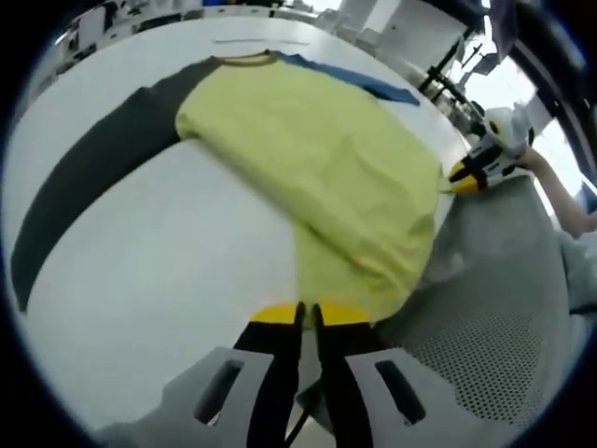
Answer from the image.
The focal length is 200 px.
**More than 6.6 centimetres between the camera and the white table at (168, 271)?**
yep

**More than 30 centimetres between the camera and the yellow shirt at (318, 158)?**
nope

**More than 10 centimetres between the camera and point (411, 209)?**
yep

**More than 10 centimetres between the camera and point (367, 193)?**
yep

